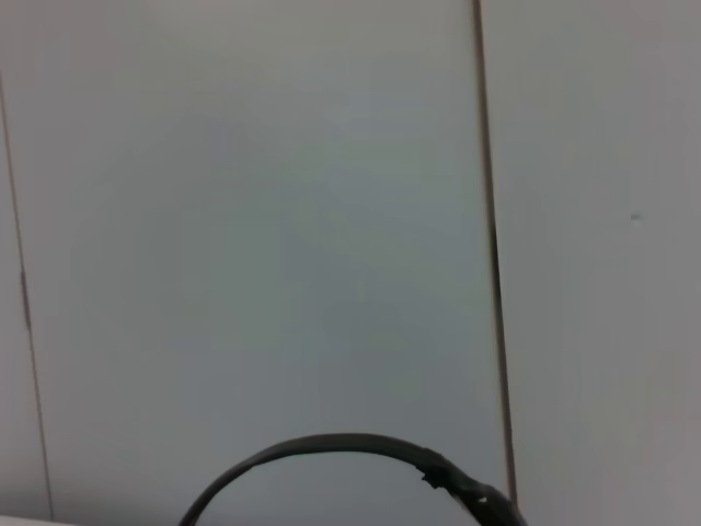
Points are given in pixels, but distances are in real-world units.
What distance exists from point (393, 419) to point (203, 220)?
7.56 inches

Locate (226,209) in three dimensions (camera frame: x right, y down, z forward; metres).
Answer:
(-0.092, -0.038, 0.463)

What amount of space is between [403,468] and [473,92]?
23.9 cm

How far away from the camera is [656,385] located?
1.182 ft

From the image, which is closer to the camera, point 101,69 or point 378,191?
point 378,191

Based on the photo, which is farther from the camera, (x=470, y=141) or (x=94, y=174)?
(x=94, y=174)

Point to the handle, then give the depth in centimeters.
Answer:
(330, 449), 45.2 centimeters

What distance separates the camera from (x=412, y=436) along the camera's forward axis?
424mm

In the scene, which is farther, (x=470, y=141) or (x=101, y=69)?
(x=101, y=69)

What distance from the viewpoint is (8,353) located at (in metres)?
0.56

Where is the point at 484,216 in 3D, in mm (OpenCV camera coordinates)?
(74, -28, 388)

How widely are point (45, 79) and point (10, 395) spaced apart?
0.27 meters

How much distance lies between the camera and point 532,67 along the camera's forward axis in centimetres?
36.6

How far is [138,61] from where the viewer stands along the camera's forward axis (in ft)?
1.57

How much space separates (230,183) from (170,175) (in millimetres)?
52

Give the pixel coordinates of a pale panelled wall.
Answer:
(275, 219)

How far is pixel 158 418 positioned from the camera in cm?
51.2

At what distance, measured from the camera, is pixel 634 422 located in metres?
0.37

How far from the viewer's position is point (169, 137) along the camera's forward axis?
1.563ft
